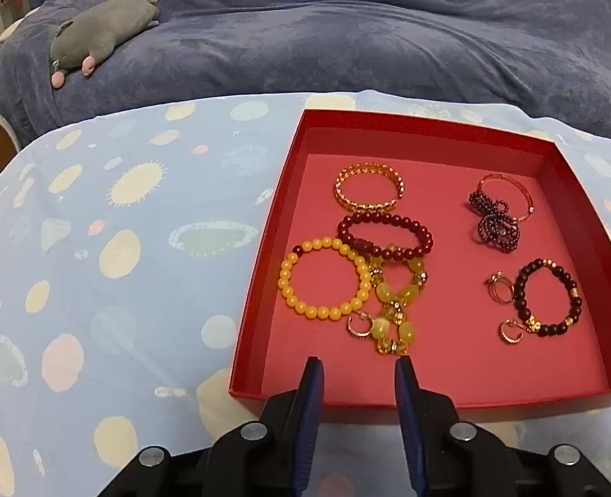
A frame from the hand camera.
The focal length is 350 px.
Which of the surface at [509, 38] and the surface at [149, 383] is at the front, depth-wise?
the surface at [149, 383]
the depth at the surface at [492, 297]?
21.0 cm
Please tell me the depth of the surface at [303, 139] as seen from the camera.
28.6 cm
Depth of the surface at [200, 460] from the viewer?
7.4 cm
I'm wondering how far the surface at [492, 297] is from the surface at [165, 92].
86.4 cm
